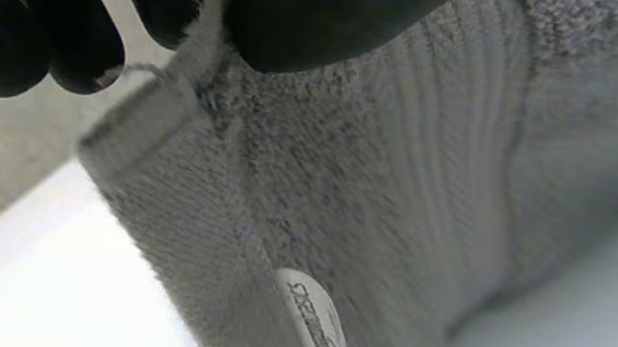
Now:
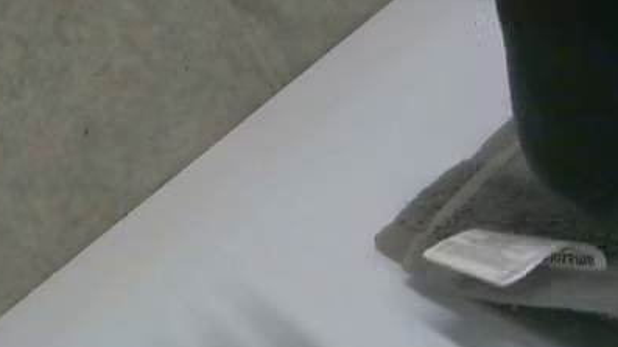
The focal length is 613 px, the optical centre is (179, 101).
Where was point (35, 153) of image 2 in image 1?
out of view
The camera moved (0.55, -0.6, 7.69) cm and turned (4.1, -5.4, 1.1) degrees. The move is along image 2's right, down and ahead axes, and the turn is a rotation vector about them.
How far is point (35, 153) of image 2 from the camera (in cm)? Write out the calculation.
In image 1: out of view, so can't triangulate
Estimated depth ≈ 63.4 cm
